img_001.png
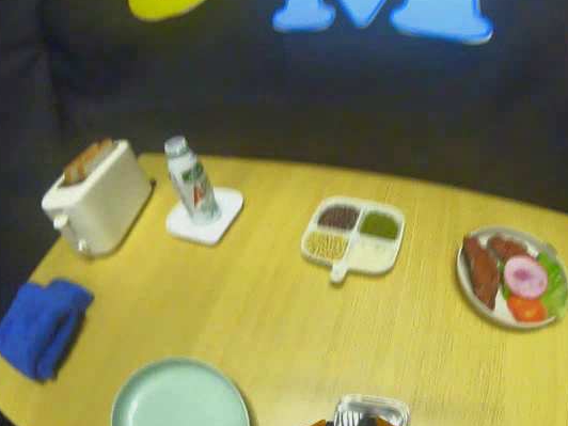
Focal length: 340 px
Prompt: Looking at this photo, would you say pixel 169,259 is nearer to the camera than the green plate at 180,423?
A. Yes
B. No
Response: B

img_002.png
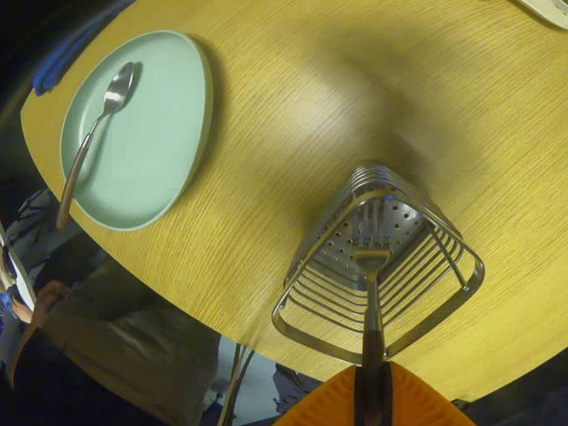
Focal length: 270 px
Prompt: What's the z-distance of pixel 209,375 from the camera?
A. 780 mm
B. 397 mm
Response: B

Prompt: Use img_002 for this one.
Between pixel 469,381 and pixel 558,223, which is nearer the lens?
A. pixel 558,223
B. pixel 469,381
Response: A

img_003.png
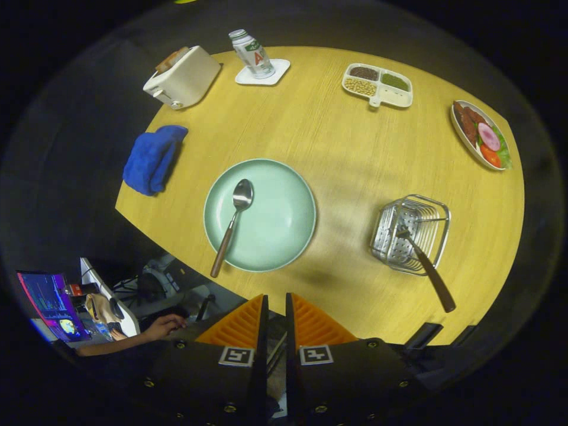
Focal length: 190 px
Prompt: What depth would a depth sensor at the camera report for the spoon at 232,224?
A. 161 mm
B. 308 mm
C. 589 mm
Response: B

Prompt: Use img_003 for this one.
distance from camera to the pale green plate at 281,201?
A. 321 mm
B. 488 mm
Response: A

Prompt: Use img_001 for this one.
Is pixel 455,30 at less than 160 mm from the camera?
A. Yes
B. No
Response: B

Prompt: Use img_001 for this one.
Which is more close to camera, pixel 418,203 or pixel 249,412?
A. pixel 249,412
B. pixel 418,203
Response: A

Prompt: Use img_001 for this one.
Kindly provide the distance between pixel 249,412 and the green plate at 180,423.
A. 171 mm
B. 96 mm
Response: B

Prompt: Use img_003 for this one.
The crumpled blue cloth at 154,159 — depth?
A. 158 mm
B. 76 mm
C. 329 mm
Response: C

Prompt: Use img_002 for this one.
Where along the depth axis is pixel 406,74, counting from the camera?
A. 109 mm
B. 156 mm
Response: B

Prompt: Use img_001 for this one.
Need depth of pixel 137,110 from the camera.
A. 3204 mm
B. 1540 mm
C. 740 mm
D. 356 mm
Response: C

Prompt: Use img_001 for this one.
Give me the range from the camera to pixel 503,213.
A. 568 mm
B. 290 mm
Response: A

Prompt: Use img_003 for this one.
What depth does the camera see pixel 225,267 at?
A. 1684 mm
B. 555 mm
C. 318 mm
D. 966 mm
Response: C

